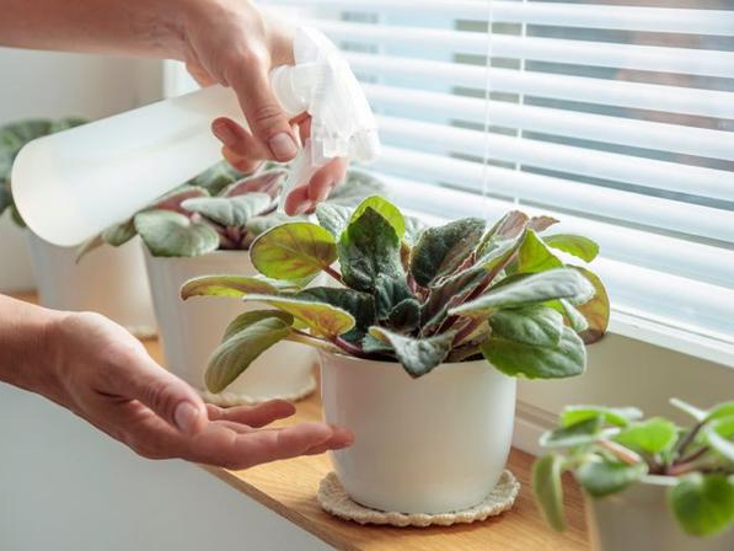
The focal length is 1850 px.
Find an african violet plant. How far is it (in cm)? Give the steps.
Pixel: (413, 292)
Opposite edges: (181, 292), (605, 295)
Size in the image = sqrt((605 - 181)**2 + (295 - 292)**2) = 424 px
Actual size ~ 24.3 cm
Distance = focal length * actual size / size in the image = 1850 * 24.3 / 424 = 106.0 cm
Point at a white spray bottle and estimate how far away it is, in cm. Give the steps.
Pixel: (181, 146)
Opposite edges: (14, 198), (360, 90)
Size in the image = sqrt((360 - 14)**2 + (198 - 90)**2) = 362 px
Actual size ~ 25.0 cm
Distance = focal length * actual size / size in the image = 1850 * 25.0 / 362 = 127.8 cm
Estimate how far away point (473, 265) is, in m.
1.06
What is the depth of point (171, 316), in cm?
132.6
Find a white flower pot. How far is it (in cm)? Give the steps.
Pixel: (419, 431)
Opposite edges: (326, 416), (508, 448)
Size in the image = sqrt((508 - 326)**2 + (448 - 416)**2) = 185 px
Actual size ~ 10.6 cm
Distance = focal length * actual size / size in the image = 1850 * 10.6 / 185 = 106.0 cm
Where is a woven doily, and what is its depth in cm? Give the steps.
Pixel: (417, 519)
Opposite edges: (323, 507), (515, 499)
Size in the image = sqrt((515 - 323)**2 + (507 - 499)**2) = 192 px
Actual size ~ 11.5 cm
Distance = focal length * actual size / size in the image = 1850 * 11.5 / 192 = 110.8 cm
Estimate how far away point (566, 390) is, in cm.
118.8
